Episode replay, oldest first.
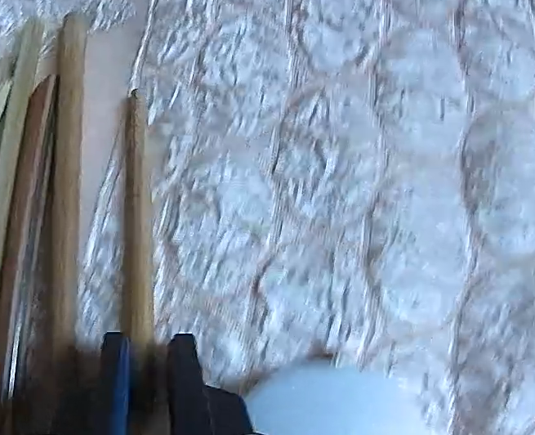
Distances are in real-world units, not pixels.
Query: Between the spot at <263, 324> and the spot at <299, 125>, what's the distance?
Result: 5.3 cm
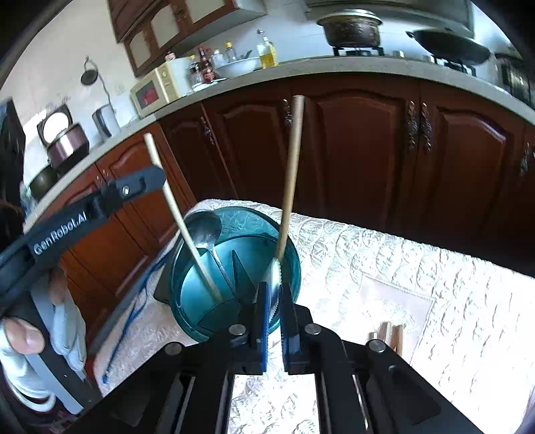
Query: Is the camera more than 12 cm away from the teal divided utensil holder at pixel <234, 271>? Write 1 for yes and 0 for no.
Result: 1
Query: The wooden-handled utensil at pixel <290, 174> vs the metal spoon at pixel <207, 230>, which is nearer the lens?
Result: The wooden-handled utensil
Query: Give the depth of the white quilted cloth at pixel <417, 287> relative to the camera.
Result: 19.2 cm
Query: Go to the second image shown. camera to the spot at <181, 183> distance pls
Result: 112.4 cm
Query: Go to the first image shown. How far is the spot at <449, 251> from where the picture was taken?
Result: 11.8 cm
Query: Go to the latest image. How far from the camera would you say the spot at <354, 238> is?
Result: 24.6 cm
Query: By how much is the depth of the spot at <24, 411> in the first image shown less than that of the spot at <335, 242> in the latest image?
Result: 14.8 cm
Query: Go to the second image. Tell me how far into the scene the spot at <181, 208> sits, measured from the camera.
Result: 118.4 cm
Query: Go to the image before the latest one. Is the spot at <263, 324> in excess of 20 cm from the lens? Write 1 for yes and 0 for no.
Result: 0
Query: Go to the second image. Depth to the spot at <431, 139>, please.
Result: 40.4 cm
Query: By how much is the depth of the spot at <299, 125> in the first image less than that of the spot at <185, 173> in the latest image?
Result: 96.2 cm
